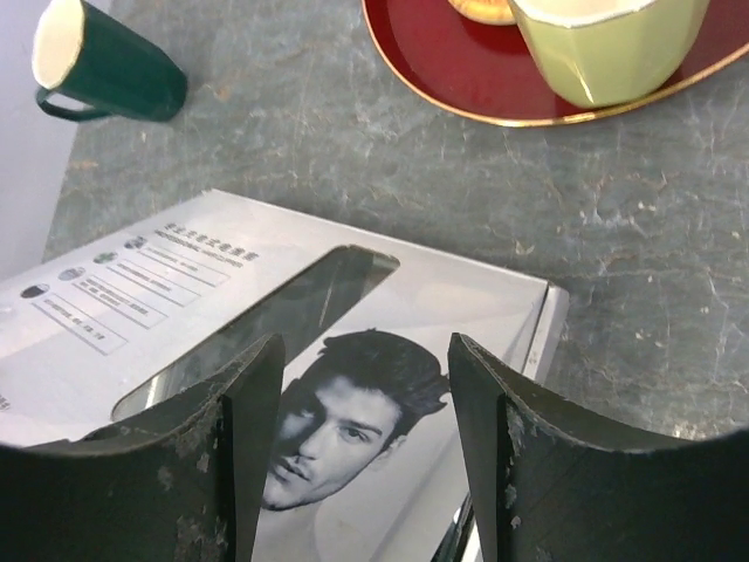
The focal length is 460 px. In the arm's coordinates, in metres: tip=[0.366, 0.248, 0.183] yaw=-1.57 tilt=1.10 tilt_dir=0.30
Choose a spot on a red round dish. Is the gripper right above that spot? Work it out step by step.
Red round dish: pixel (469, 67)
Spot straight below the gripper: (498, 348)
Offset right in the picture ≈ -0.007 m
Offset up in the picture ≈ 0.192 m
Picture right, in the arm's axes = (cos(yaw), sin(yaw)) = (cos(-1.57), sin(-1.57)) = (0.001, -1.000)
Picture up, in the arm's axes = (-sin(yaw), cos(yaw)) = (1.000, 0.001)
Move = offset right × picture right + offset up × picture up = -0.007 × (0.001, -1.000) + 0.192 × (1.000, 0.001) = (0.192, 0.007) m
New position = tip + move = (0.366, 0.248) + (0.192, 0.007) = (0.558, 0.255) m
Distance to move = √(0.192² + 0.007²) = 0.192 m
Lined up (within 0.02 m)? 0.192 ≥ 0.02, so no
